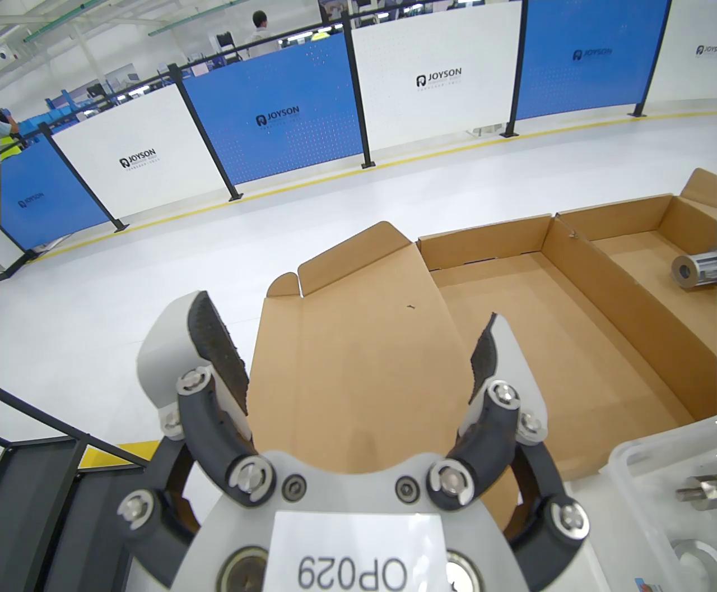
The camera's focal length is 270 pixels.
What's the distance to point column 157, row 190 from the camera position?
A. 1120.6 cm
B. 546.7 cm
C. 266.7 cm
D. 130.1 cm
C
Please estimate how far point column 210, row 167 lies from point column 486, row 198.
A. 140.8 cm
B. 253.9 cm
B
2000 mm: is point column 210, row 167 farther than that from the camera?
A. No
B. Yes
B
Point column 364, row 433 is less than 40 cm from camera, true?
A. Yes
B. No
A
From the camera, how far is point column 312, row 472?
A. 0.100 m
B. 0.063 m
B
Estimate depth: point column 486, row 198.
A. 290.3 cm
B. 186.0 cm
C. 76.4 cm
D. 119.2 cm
B
